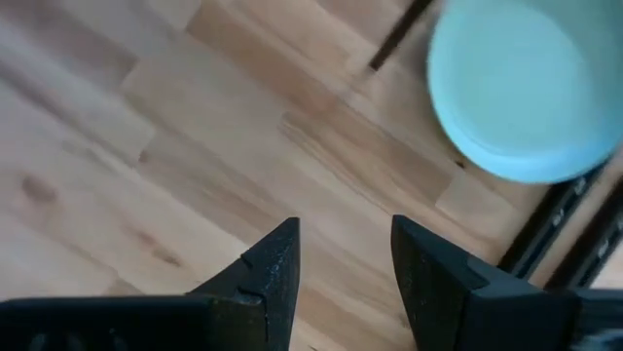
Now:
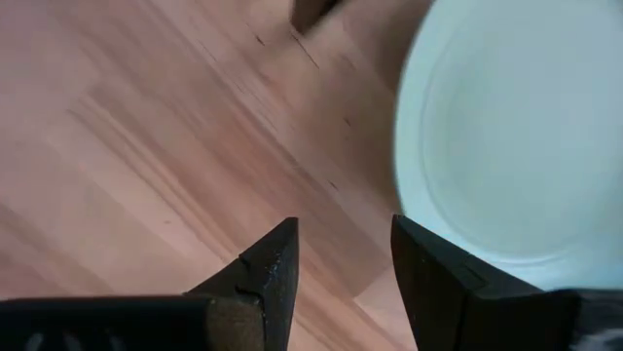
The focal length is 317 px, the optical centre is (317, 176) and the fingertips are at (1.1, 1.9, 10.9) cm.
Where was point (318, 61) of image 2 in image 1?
[385, 80]
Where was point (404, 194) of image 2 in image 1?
[454, 139]
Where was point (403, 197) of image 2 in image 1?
[454, 141]
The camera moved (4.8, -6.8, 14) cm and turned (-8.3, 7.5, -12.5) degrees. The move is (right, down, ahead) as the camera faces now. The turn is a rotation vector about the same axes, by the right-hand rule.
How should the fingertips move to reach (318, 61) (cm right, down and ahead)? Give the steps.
Same point in image 1: (385, 80)
Lens distortion: small
Without the rotation = (385, 80) rotated by (8.3, -7.5, 12.5) degrees = (370, 44)
Parallax in x = 370 - 318 = 52 px
Pixels from centre = 370 - 317 = 53 px
Depth = (focal length * move right - pixels from centre * move ahead) / parallax = (317 * 4.8 - 53 * 14) / 52 = (1521.6 - 742) / 52 = 779.6 / 52 = 15.0 cm
Right of the camera = (x - centre x) * depth / focal length = (318 - 317) * 15.0 / 317 = 0.0 cm
Down from the camera = (y - centre y) * depth / focal length = (61 - 176) * 15.0 / 317 = -5.4 cm
From the fingertips = (right, down, depth) - fingertips = (0.0, -5.4, 15.0) - (1.1, 1.9, 10.9) = (-1.1, -7.3, 4.1) cm
Is that point where the fingertips would close? no
